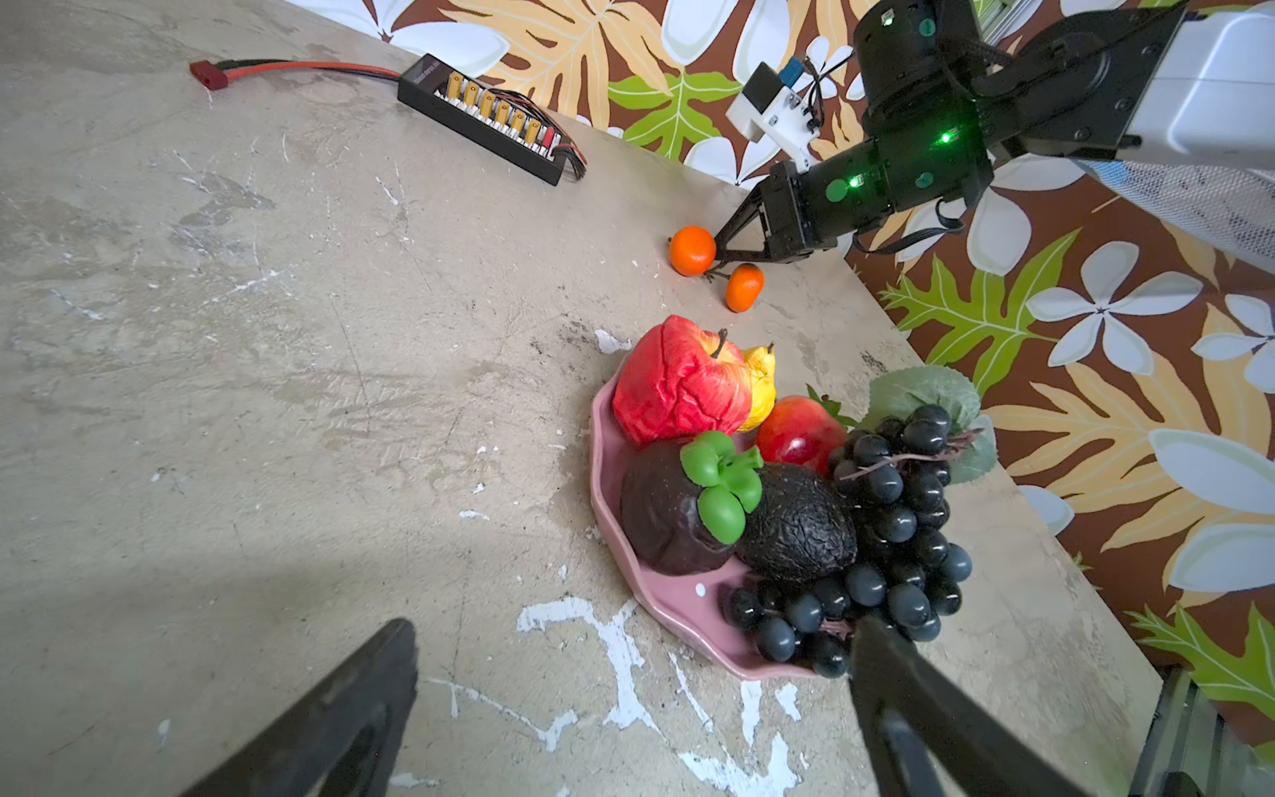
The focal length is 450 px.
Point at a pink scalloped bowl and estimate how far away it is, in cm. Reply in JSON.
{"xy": [719, 643], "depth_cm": 21.6}
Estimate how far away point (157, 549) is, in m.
0.15
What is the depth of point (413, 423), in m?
0.21
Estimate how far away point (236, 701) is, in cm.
13.7
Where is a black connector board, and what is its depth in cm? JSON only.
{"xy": [435, 89], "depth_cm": 36.4}
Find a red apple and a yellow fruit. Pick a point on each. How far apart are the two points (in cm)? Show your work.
Red apple: at (684, 391), depth ≈ 22.5 cm
Yellow fruit: at (764, 363), depth ≈ 27.5 cm
Gap in the image plane ≈ 5.7 cm
Depth gap = 27.5 − 22.5 = 5.0 cm
Straight-line distance = √(gap in the image plane² + depth gap²) = √(5.7² + 5.0²) = 7.6 cm
